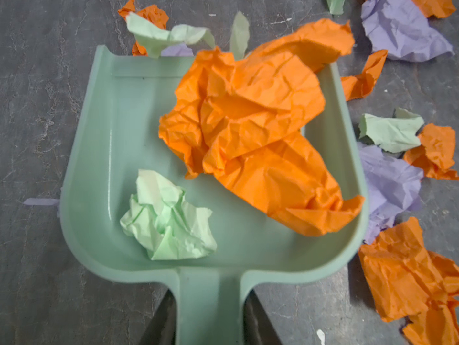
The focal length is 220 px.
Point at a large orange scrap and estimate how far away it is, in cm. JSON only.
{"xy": [416, 282], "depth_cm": 16.1}
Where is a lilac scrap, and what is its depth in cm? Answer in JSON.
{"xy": [395, 23], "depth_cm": 21.6}
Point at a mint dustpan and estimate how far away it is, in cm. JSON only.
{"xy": [104, 159], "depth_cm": 12.9}
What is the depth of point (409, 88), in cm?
22.3
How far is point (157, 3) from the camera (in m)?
0.267
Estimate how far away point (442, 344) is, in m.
0.162
